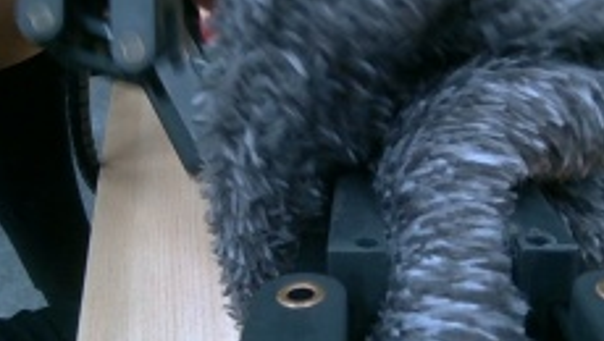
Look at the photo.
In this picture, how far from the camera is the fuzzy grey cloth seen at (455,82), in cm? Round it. Approximately 8 cm
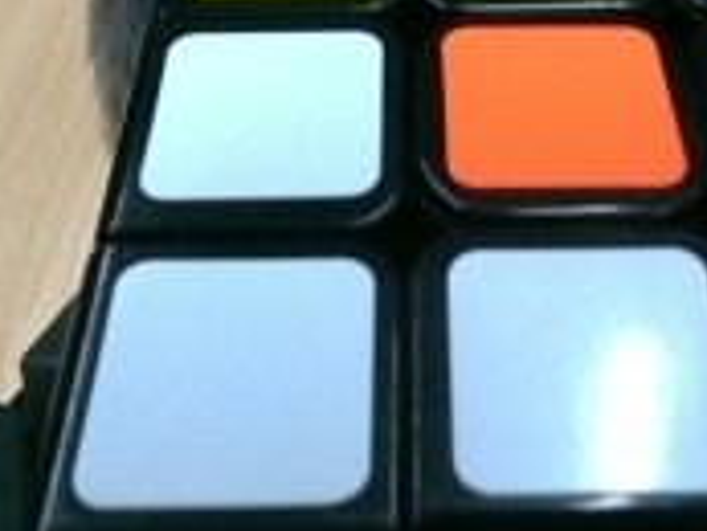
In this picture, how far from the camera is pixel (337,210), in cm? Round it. Approximately 7 cm
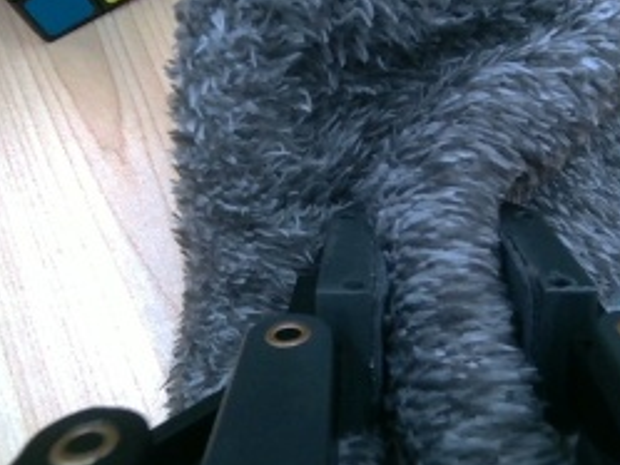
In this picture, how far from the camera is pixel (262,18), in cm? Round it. Approximately 9 cm
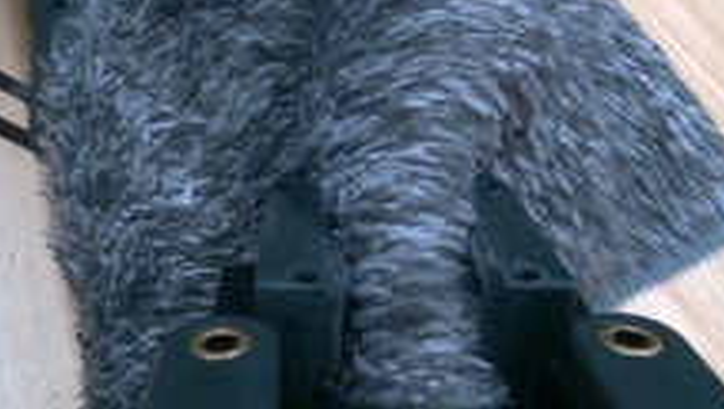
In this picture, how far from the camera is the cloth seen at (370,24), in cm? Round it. Approximately 11 cm
